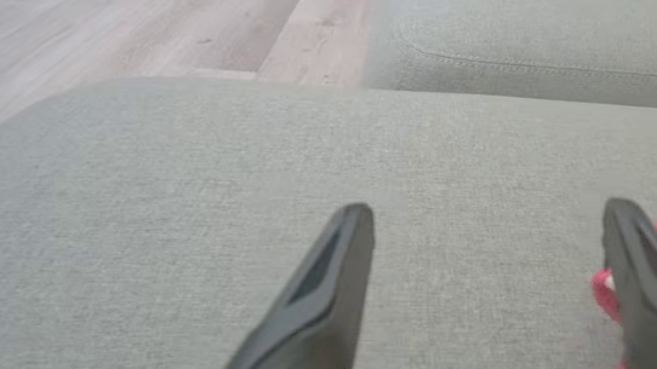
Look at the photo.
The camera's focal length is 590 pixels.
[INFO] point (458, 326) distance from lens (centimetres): 23.8
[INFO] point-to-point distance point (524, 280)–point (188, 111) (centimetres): 25.1
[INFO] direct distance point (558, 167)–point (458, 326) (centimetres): 14.0
